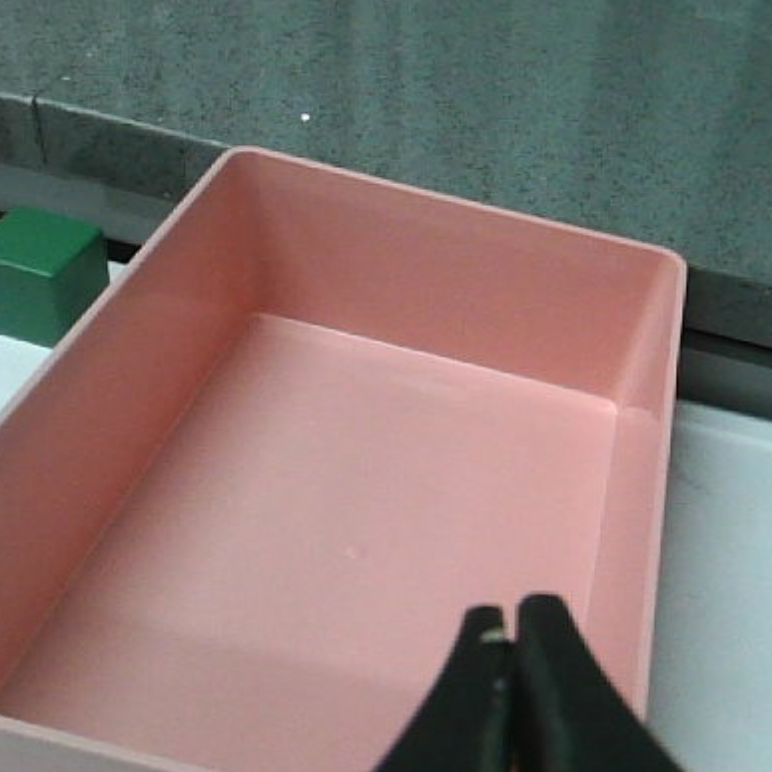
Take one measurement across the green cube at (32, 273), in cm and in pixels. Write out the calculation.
True size ≈ 6.8 cm
Edges: (16, 338), (49, 212)
Size in pixels = √((49 − 16)² + (338 − 212)²) = 130 px
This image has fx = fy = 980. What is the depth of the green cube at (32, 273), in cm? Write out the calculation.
Depth = focal length × true size ÷ size in pixels = 980 × 6.8 ÷ 130 = 51.3 cm
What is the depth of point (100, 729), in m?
0.371
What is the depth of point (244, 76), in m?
0.568
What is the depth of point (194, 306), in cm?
47.8
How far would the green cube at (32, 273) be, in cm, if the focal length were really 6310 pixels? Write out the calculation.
Depth = focal length × true size ÷ size in pixels = 6310 × 6.8 ÷ 130 = 330.1 cm
